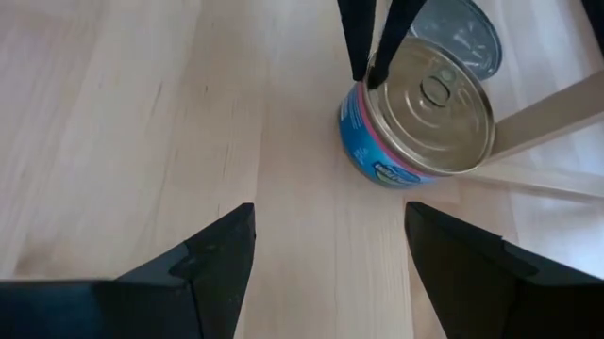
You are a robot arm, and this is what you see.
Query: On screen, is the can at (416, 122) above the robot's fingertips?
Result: yes
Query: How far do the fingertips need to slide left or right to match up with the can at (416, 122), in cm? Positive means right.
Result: 5.0
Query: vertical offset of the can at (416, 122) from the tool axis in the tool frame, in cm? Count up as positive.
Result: 2.2
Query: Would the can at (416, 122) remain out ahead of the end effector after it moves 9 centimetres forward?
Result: no
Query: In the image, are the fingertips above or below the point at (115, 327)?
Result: above
